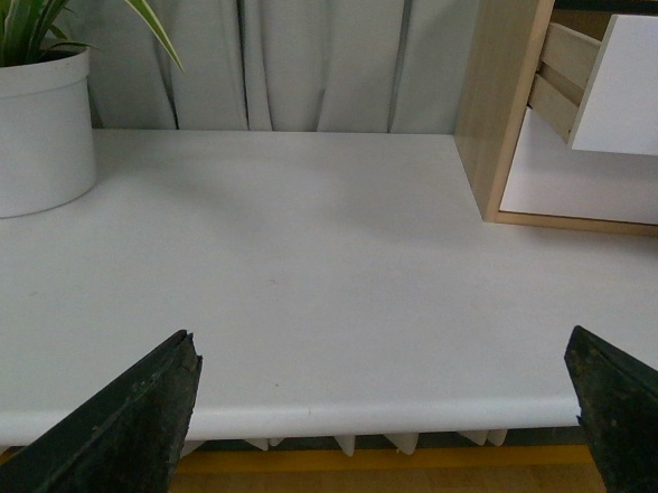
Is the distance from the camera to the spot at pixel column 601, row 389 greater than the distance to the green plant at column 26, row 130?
No.

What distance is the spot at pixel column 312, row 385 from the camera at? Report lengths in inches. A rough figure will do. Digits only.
11

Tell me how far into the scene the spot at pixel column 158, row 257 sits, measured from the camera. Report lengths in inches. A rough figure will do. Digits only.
15

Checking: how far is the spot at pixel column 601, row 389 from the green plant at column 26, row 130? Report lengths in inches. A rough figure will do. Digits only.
18

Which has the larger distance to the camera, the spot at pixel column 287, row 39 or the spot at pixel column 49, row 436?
spot at pixel column 287, row 39

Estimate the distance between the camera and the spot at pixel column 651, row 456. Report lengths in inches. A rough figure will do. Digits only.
3

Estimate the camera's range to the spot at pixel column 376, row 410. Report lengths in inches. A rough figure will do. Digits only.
10

